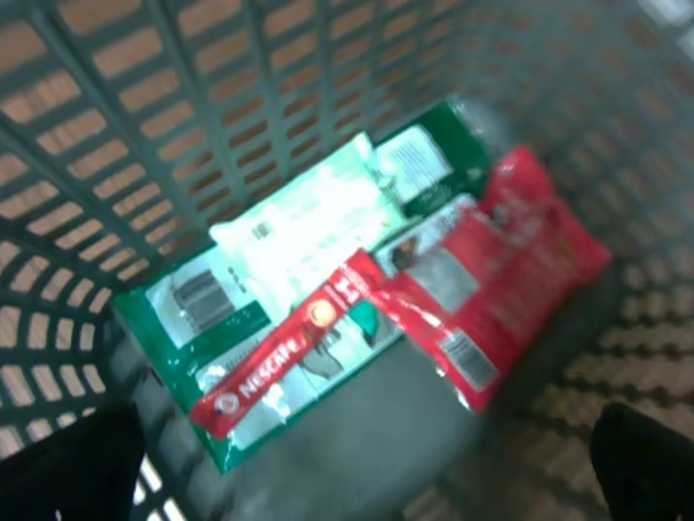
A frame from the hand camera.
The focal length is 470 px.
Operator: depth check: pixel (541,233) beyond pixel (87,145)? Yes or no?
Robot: yes
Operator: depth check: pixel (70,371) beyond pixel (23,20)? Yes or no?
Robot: yes
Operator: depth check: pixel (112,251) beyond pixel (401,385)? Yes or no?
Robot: no
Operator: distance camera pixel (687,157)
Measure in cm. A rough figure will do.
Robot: 27 centimetres
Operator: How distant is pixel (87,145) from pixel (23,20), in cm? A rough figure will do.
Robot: 6 centimetres
